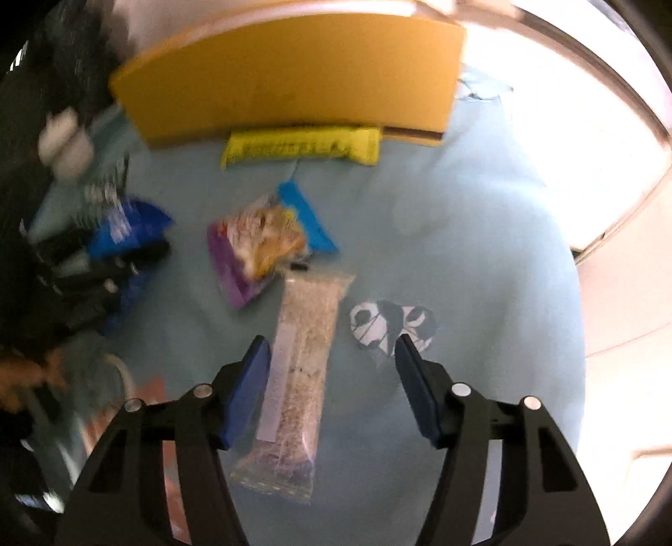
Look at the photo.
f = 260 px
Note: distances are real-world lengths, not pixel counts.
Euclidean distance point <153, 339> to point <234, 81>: 21.8 cm
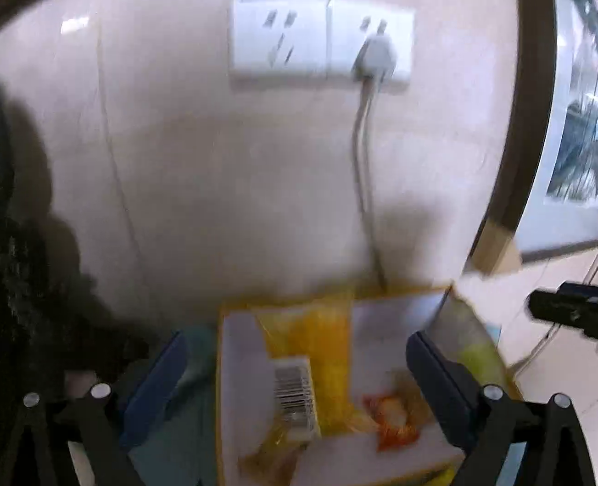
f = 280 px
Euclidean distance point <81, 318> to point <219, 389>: 18.7 cm
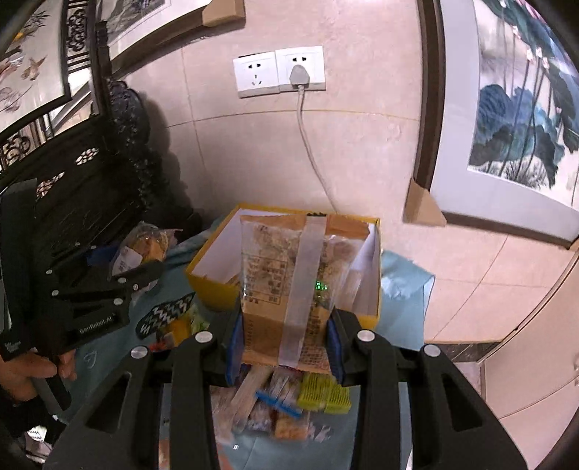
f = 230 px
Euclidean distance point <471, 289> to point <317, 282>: 70.4 cm
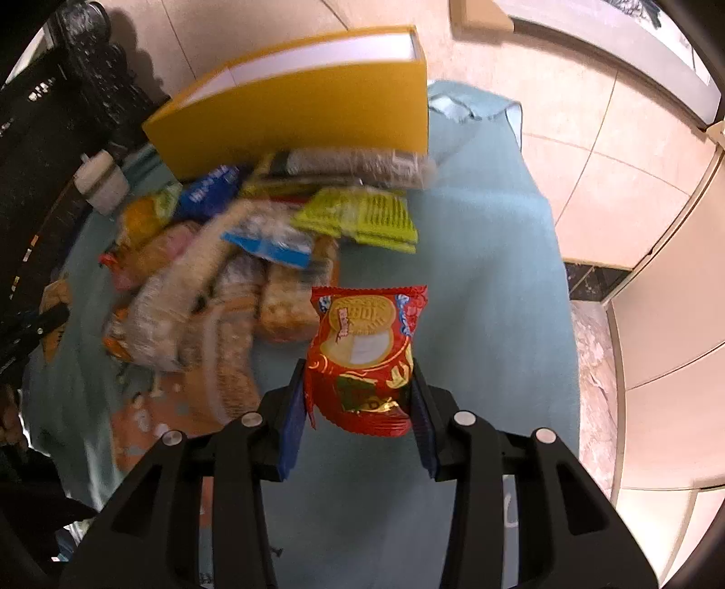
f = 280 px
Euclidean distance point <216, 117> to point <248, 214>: 12.5 cm
